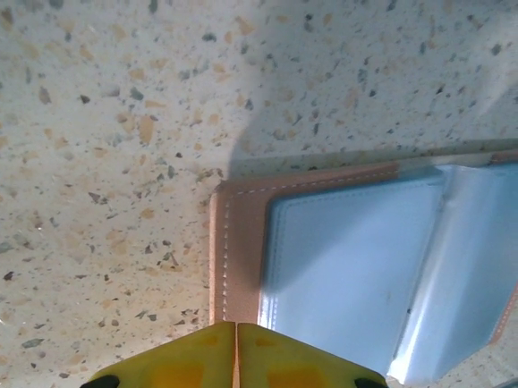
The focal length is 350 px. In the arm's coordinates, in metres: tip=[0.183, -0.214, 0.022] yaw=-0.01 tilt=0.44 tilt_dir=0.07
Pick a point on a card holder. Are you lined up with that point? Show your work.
Card holder: at (236, 259)
Where the gripper would land: (223, 320)
Offset right in the image ≈ 0.005 m
Offset up in the image ≈ 0.020 m
Image right, in the arm's axes = (cos(yaw), sin(yaw)) = (cos(-0.01), sin(-0.01)) = (1.000, -0.010)
Image up, in the arm's axes = (-sin(yaw), cos(yaw)) = (0.010, 1.000)
Move = offset right × image right + offset up × image up = 0.005 × (1.000, -0.010) + 0.020 × (0.010, 1.000) = (0.005, 0.020) m
Goal = tip + move = (0.183, -0.214) + (0.005, 0.020) = (0.188, -0.194) m
Distance to move = √(0.005² + 0.020²) = 0.021 m
Lined up (within 0.02 m)? 0.021 ≥ 0.02, so no
